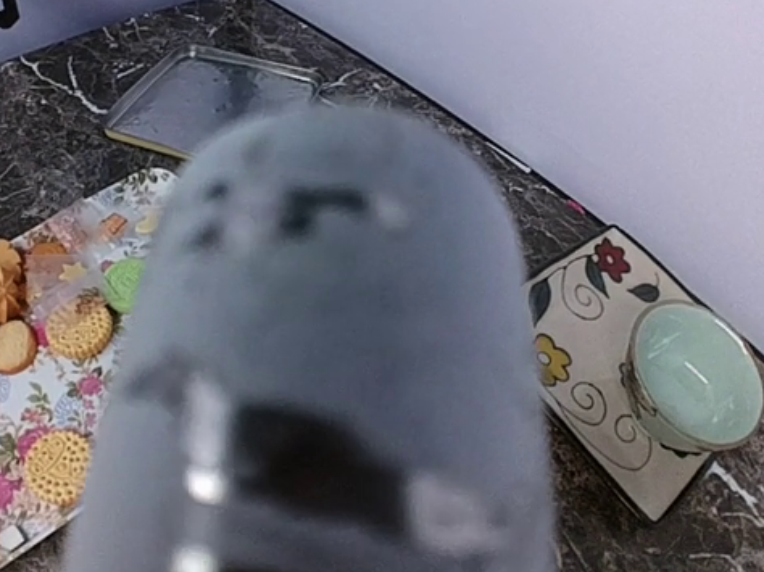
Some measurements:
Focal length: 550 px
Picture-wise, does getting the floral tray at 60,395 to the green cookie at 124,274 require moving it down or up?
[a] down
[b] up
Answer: b
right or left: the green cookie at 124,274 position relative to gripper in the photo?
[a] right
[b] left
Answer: b
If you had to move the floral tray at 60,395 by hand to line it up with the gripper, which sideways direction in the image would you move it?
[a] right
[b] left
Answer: a
